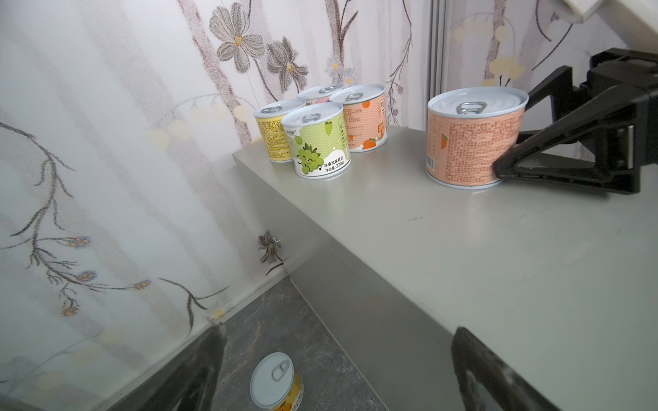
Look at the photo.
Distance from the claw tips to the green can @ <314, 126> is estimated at 19.5 centimetres.
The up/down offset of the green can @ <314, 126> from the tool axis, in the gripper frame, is 4.7 centimetres up.
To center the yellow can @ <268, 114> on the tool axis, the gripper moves 8.7 centimetres to the left and 4.9 centimetres up.
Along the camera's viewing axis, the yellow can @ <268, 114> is 30.7 centimetres out.
